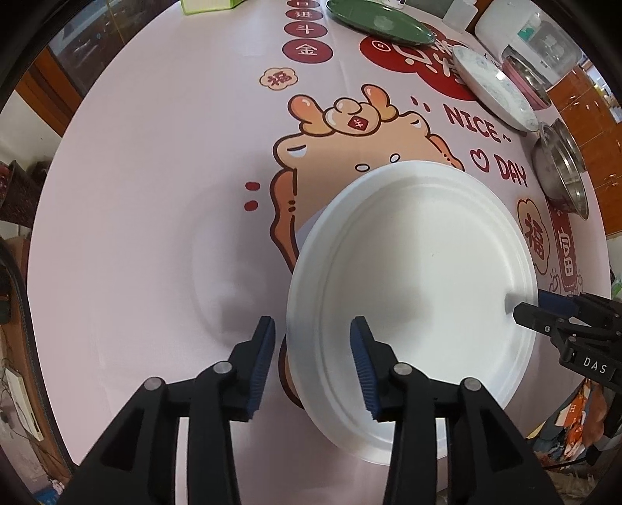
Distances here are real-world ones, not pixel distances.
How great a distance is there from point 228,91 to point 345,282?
0.191 metres

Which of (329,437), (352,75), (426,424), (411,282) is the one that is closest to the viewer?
(426,424)

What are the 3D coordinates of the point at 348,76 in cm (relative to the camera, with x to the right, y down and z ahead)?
(3.8, -18.5, 18.1)

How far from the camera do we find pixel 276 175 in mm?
156

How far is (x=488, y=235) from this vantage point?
16.0 cm

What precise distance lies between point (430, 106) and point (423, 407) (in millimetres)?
264

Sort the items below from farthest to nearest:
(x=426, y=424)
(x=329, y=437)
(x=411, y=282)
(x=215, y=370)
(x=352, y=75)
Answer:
(x=352, y=75)
(x=411, y=282)
(x=329, y=437)
(x=215, y=370)
(x=426, y=424)

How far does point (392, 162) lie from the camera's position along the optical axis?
0.168 meters

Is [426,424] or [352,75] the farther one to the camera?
[352,75]

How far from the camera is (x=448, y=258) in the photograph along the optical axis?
6.19 inches

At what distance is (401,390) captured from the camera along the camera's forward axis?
0.069 meters

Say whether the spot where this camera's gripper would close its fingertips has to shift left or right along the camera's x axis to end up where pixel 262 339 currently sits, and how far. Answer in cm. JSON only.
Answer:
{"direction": "left", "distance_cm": 1.9}

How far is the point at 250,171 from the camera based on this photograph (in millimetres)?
154

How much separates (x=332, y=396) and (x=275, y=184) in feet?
0.453

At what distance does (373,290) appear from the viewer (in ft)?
0.481

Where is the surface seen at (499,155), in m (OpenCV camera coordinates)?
(0.222, -0.127, 0.192)

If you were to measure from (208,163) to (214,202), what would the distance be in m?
0.033

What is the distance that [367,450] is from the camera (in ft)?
0.375

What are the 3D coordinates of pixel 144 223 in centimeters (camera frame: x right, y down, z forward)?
(-11.8, -2.9, 14.1)

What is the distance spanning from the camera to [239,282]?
0.143 meters

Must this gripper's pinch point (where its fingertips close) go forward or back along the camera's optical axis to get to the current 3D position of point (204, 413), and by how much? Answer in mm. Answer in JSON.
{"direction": "back", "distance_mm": 76}

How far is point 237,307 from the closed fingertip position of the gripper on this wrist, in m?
0.045

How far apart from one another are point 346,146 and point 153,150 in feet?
0.516

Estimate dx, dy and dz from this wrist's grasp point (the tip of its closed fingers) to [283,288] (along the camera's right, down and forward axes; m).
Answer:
(-0.015, -0.019, 0.014)

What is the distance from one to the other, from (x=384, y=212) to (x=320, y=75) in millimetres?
155

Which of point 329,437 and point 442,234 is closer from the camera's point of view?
point 329,437

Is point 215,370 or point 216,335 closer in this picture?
point 215,370
